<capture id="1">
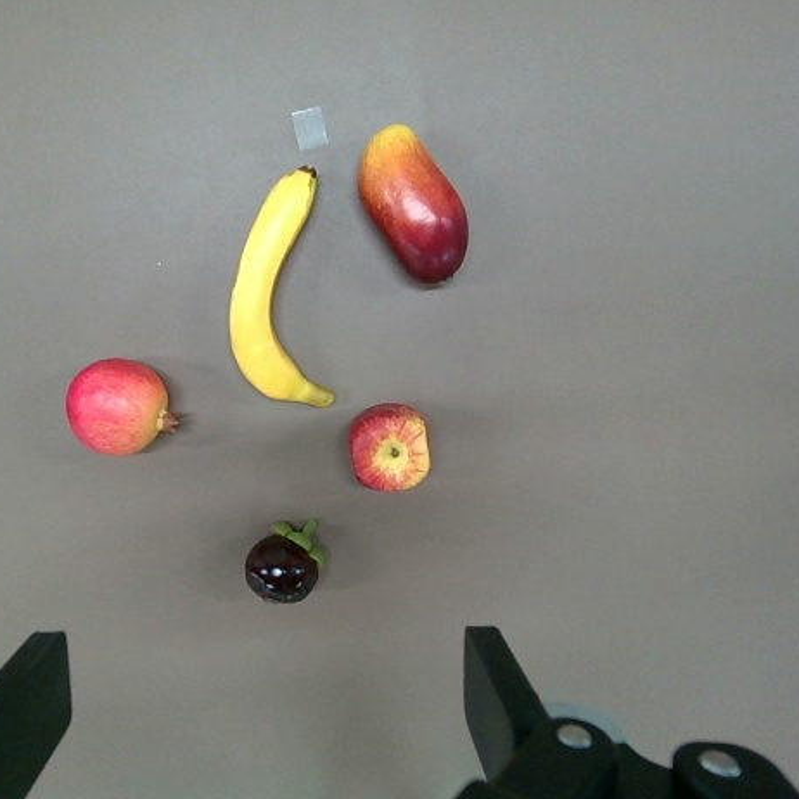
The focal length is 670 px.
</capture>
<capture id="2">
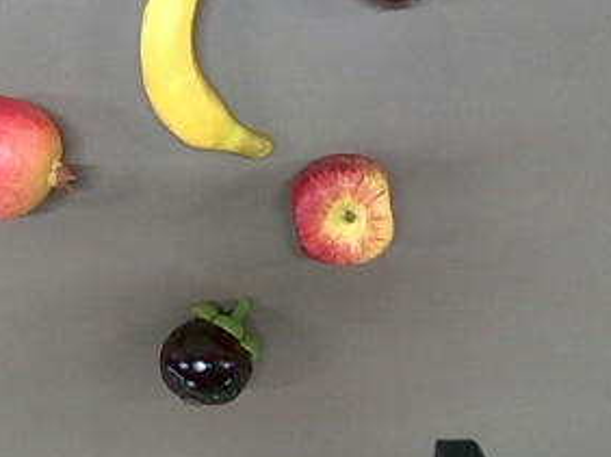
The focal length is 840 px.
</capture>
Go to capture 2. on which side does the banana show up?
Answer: left
